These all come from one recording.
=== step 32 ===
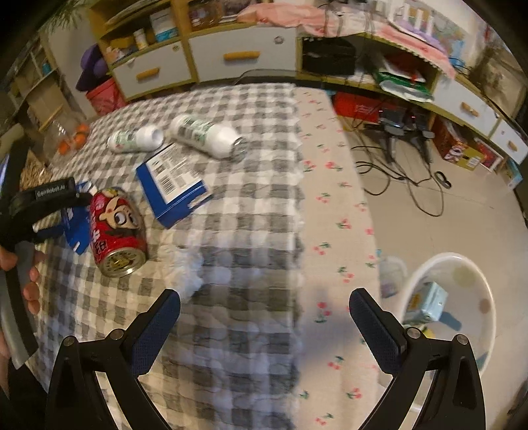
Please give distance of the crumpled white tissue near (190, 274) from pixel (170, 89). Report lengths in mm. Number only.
873
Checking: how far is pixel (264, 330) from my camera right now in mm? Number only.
140
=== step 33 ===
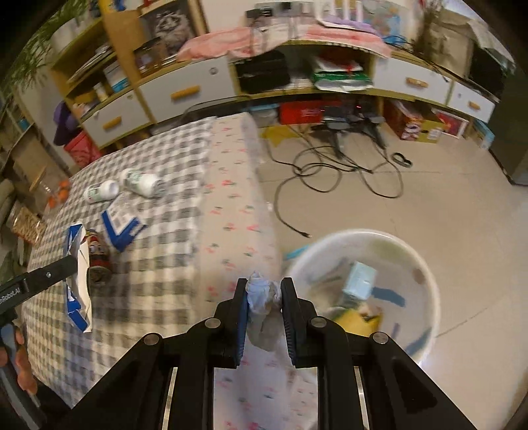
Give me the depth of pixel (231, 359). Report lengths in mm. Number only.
62
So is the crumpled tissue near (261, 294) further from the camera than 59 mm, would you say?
yes
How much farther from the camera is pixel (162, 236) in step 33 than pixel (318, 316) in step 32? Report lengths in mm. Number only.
98
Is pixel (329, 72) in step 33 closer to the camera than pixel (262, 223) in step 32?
no
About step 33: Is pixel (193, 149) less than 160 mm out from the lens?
no
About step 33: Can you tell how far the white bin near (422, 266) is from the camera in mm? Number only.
180
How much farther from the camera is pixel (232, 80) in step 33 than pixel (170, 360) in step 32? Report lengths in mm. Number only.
450
